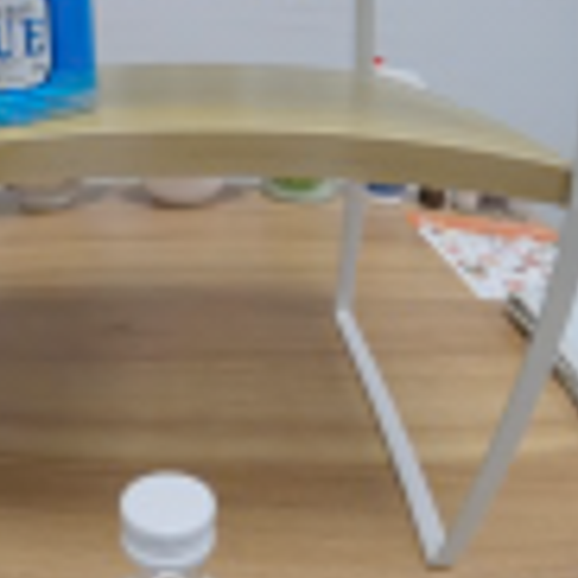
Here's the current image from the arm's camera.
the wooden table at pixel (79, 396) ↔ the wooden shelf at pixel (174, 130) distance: 0.20 m.
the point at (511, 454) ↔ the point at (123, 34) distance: 1.86 m.
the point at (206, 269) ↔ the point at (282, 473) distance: 0.21 m.
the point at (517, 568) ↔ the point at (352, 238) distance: 0.21 m.
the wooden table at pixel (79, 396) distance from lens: 0.27 m.
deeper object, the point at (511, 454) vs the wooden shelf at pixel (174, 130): The point at (511, 454).
